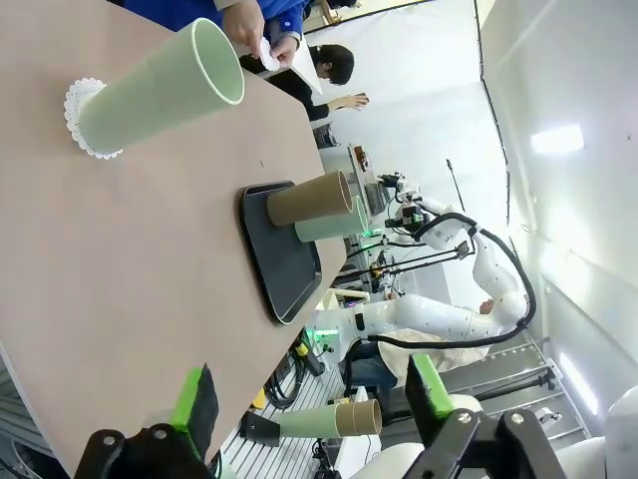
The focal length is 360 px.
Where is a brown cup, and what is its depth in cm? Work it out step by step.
Location: (320, 197)
Opposite edges: (303, 183), (313, 217)
Size in the image = sqrt((313 - 303)**2 + (217 - 183)**2) = 35 px
Actual size ~ 6.9 cm
Depth = focal length * actual size / size in the image = 360 * 6.9 / 35 = 71.0 cm
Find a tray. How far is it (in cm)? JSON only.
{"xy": [286, 263], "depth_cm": 73.8}
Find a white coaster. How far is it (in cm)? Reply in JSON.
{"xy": [87, 87], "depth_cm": 31.0}
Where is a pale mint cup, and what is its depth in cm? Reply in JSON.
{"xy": [351, 224], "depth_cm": 79.8}
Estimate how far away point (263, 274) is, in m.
0.60
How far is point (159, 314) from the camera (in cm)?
36.5
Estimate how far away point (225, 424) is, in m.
0.42
